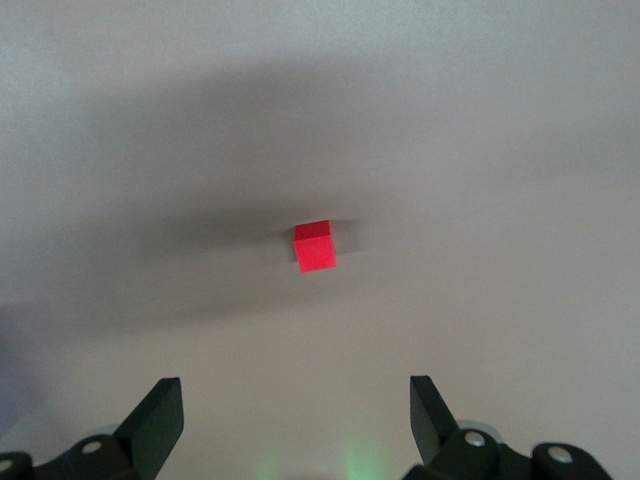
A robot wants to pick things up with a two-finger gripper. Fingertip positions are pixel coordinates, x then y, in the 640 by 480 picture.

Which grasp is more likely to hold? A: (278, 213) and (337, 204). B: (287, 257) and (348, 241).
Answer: B

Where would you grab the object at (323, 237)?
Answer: [[287, 246], [343, 236]]

